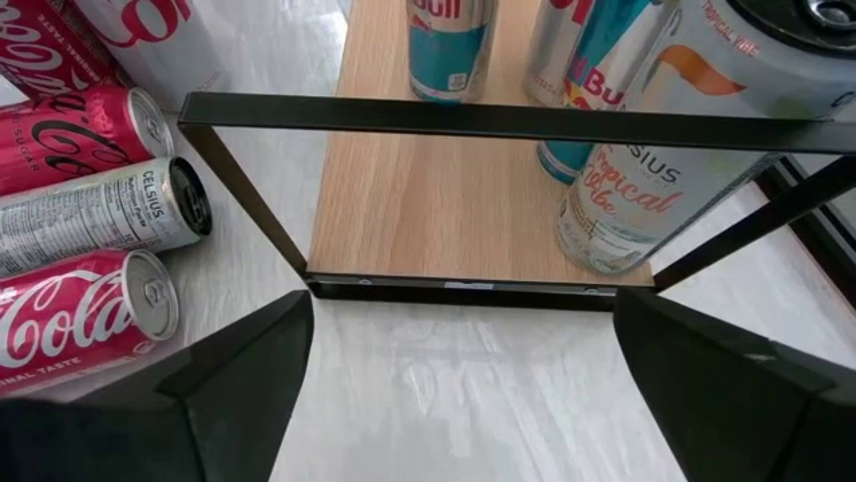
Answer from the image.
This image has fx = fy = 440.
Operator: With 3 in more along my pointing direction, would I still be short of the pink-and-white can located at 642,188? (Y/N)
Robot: N
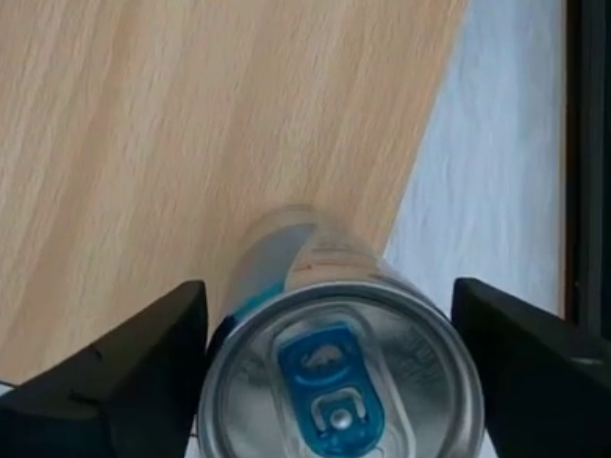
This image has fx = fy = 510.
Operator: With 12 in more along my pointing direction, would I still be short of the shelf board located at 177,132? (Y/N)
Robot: N
